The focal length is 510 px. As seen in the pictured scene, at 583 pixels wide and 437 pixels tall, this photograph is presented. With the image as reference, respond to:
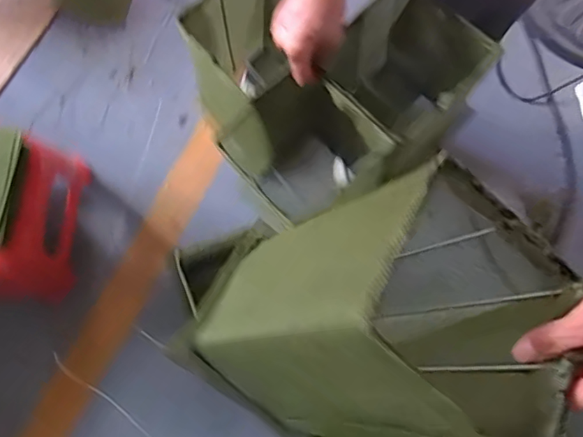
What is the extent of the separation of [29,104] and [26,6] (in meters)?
0.238

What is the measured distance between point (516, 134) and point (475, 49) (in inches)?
30.71

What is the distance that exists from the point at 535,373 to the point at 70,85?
3.410 feet

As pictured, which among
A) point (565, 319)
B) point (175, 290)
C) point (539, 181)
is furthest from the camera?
point (539, 181)

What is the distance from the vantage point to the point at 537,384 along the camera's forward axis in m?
0.361

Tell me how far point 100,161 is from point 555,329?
915 mm

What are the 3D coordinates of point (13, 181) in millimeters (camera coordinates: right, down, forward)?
(-432, -58, 731)

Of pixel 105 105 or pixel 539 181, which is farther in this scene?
pixel 539 181

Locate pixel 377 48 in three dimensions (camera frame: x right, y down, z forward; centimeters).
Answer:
(12.3, -25.8, 80.7)

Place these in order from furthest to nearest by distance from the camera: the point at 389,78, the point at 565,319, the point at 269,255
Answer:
the point at 389,78
the point at 269,255
the point at 565,319

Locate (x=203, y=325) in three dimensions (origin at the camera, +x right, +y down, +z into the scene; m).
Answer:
(-0.084, 0.099, 0.471)

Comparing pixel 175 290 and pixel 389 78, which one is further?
pixel 175 290

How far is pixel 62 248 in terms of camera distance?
0.965 meters

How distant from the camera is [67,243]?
97.2 centimetres

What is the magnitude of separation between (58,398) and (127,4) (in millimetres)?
889

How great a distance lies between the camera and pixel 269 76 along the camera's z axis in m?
0.828

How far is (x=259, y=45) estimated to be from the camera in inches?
31.85

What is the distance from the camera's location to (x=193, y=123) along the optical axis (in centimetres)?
111.4

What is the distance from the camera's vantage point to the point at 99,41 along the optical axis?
1109mm

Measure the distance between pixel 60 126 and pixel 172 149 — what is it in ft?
0.826

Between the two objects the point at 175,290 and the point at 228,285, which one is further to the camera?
the point at 175,290

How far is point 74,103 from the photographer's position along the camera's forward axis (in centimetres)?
106.9

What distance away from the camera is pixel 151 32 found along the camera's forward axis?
44.19 inches
